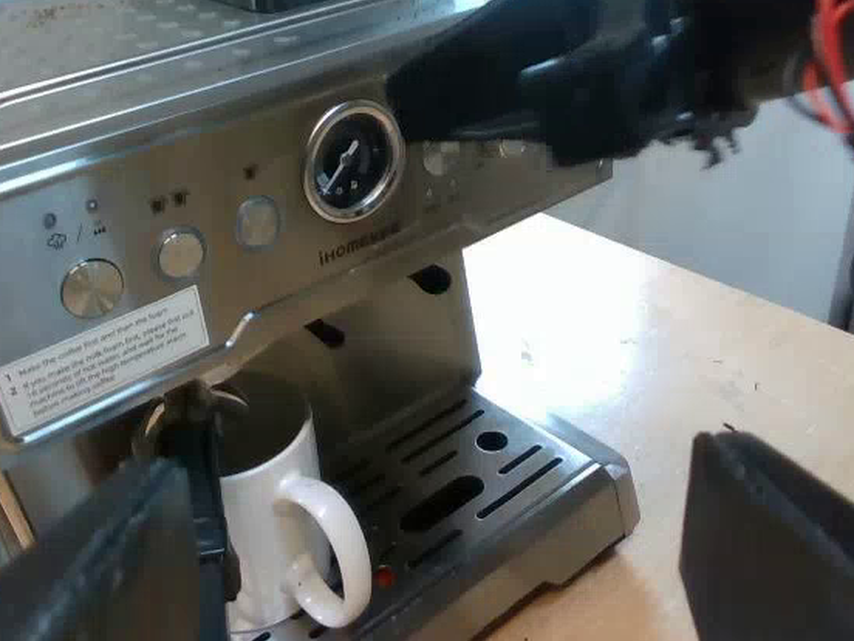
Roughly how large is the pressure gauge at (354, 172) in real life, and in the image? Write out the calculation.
Real size ≈ 4.4 cm
Edge pixels: (354, 101), (354, 220)
Size in the image = 220 - 101 = 119 px
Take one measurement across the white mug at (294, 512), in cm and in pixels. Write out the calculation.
Real size ≈ 10.1 cm
Edge pixels: (287, 386), (300, 608)
Size in the image = sqrt((300 - 287)^2 + (608 - 386)^2) = 222 px
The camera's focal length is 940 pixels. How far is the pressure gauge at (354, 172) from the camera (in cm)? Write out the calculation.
Depth = focal length * real size / size in the image = 940 * 4.4 / 119 = 34.8 cm
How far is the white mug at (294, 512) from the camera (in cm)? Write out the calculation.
Depth = focal length * real size / size in the image = 940 * 10.1 / 222 = 42.8 cm
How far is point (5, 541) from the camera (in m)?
0.426
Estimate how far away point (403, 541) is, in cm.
48.5
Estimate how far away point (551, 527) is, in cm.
49.5
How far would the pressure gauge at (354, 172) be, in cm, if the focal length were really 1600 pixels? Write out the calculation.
Depth = focal length * real size / size in the image = 1600 * 4.4 / 119 = 59.2 cm
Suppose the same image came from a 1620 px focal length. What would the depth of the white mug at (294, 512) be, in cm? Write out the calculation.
Depth = focal length * real size / size in the image = 1620 * 10.1 / 222 = 73.7 cm
